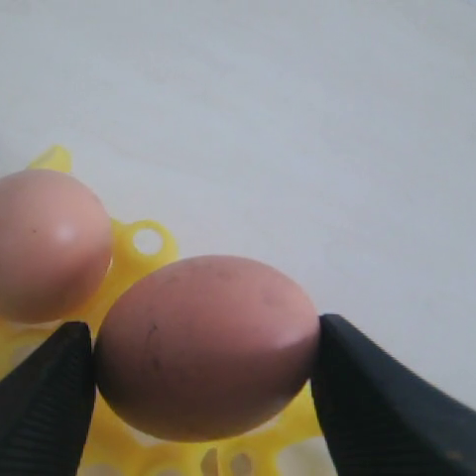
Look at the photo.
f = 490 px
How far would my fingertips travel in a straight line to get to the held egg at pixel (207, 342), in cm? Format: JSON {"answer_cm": 2.2}
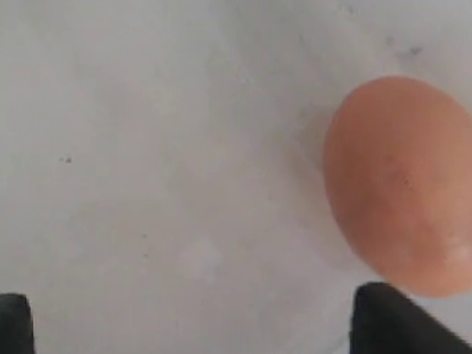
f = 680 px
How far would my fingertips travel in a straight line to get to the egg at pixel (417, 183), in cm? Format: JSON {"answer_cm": 7.5}
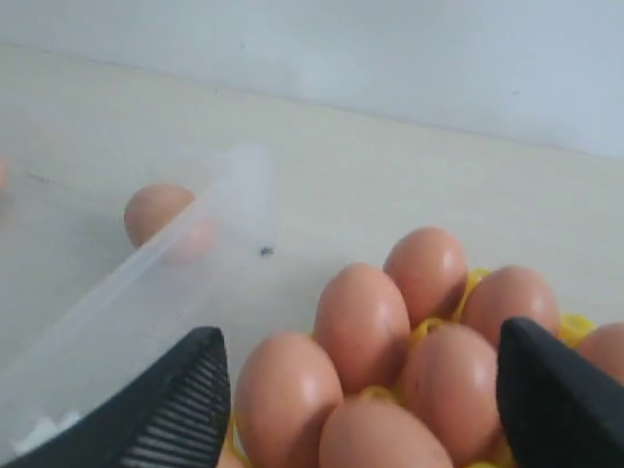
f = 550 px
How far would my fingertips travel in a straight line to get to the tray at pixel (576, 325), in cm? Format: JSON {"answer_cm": 16.9}
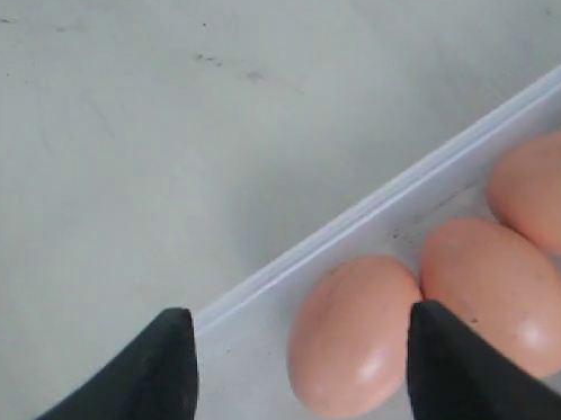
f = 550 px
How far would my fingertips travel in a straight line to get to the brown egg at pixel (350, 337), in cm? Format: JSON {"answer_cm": 6.3}
